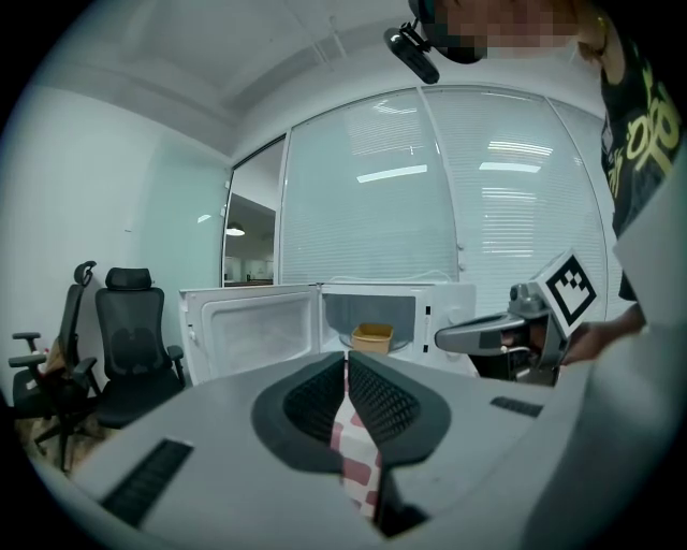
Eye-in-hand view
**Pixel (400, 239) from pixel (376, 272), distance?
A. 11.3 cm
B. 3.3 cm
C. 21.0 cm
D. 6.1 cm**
C

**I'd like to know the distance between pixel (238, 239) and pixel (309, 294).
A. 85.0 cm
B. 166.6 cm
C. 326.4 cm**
B

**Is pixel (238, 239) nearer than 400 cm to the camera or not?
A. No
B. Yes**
B

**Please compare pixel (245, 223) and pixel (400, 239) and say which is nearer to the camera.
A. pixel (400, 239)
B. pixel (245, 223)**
A

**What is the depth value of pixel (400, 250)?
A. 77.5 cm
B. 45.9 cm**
A

